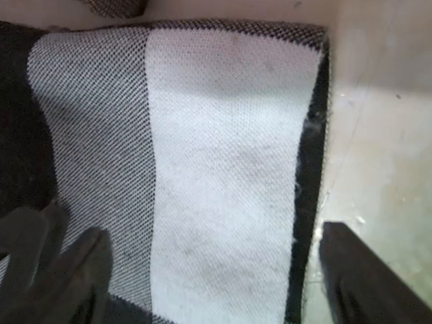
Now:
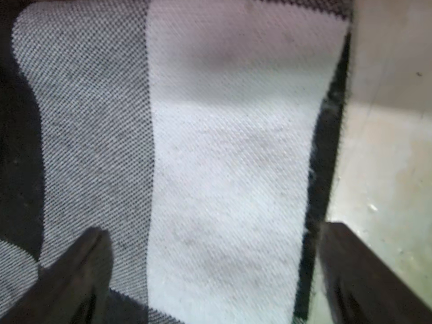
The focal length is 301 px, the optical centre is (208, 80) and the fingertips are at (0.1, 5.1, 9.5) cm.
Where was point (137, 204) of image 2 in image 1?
[141, 216]
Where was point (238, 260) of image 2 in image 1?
[233, 269]
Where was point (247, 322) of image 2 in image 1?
out of view
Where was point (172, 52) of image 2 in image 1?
[168, 79]
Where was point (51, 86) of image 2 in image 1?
[62, 109]
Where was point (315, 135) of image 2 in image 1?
[300, 151]
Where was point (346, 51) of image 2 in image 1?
[324, 76]
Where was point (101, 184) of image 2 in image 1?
[108, 198]
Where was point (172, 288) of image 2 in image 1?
[174, 295]
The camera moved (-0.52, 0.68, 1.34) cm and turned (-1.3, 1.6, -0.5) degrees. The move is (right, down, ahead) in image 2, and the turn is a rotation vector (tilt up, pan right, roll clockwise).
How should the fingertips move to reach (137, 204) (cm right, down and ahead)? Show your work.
Same point in image 1: (141, 216)
Lens distortion: small
Without the rotation = (141, 216) rotated by (1.3, -1.6, 0.5) degrees = (132, 208)
Shift in x = 132 - 137 = -5 px, too small to triangulate
Depth ≈ 15.4 cm
Right of the camera ≈ -3.6 cm
Down from the camera ≈ 5.9 cm
From the fingertips = (right, down, depth) - fingertips = (-3.6, 5.9, 15.4) - (0.1, 5.1, 9.5) = (-3.7, 0.8, 5.9) cm
Between the fingers? no
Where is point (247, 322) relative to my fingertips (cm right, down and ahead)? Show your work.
Same point in image 1: out of view, so can't triangulate
Depth ≈ 15.3 cm
Right of the camera ≈ 2.0 cm
Down from the camera ≈ 11.5 cm
From the fingertips = (right, down, depth) - fingertips = (2.0, 11.5, 15.3) - (0.1, 5.1, 9.5) = (1.9, 6.4, 5.8) cm
Between the fingers? no
